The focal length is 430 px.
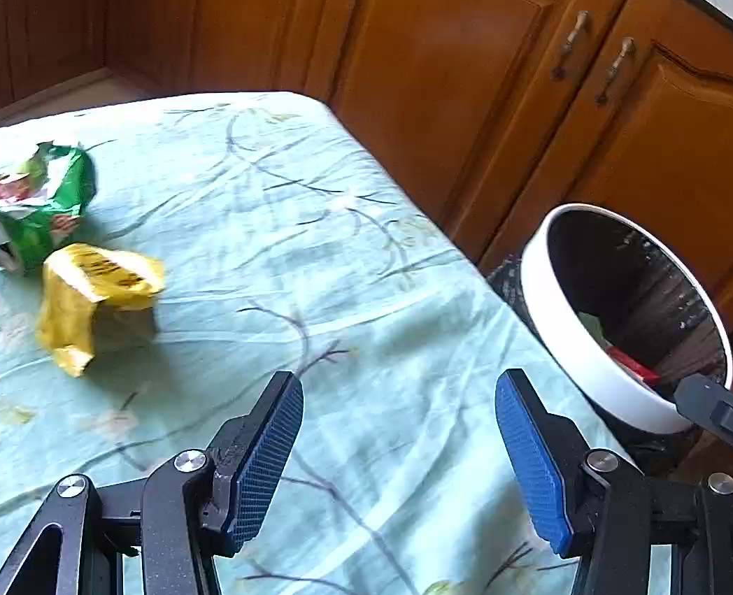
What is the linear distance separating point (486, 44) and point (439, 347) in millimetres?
506

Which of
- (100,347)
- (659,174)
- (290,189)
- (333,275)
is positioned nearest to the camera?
(100,347)

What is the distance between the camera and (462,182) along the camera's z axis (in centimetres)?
68.6

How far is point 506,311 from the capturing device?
0.830 feet

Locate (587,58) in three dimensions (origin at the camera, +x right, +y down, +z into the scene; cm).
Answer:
(29.2, -31.7, 45.6)

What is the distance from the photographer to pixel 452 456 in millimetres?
188

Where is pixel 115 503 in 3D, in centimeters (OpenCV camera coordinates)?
(-5.2, 4.3, 7.1)

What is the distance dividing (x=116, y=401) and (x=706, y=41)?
2.206 ft

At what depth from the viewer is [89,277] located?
0.146 metres

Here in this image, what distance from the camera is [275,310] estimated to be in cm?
21.8

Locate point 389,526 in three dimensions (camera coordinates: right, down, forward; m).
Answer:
(0.008, 0.095, 0.160)

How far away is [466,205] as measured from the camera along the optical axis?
2.327ft

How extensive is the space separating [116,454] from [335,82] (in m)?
0.720

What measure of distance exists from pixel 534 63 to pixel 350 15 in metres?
0.321

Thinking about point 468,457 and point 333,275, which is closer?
point 468,457

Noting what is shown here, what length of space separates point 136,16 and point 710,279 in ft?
4.844

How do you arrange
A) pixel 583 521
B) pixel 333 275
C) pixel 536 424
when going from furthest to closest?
pixel 333 275 > pixel 536 424 > pixel 583 521

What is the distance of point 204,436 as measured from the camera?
0.168m

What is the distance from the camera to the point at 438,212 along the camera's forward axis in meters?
0.749

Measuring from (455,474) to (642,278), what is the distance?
287 mm

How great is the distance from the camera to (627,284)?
35.3 centimetres

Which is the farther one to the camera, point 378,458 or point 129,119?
point 129,119

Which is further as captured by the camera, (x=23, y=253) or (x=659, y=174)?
(x=659, y=174)
